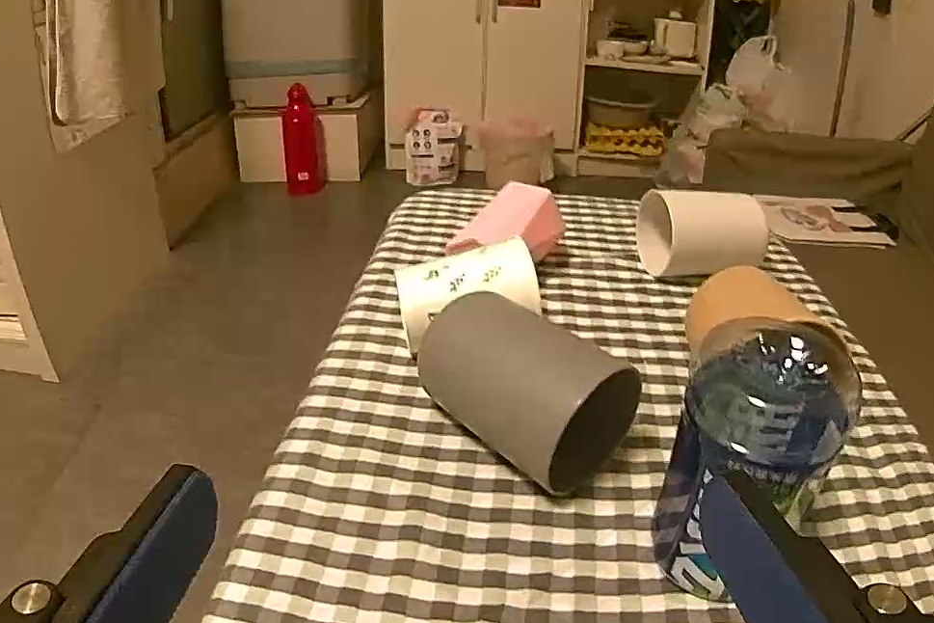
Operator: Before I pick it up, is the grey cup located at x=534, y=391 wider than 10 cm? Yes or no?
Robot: no
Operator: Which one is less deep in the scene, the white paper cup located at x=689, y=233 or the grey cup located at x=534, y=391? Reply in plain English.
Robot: Between the white paper cup located at x=689, y=233 and the grey cup located at x=534, y=391, the one more in the foreground is the grey cup.
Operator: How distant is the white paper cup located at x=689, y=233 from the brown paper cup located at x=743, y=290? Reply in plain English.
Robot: Measured in 3D, the distance from the brown paper cup located at x=743, y=290 to the white paper cup located at x=689, y=233 is 13.7 cm.
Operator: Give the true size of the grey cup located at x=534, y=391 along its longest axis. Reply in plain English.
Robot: Judging from the image, the grey cup located at x=534, y=391 is about 11.5 cm long.
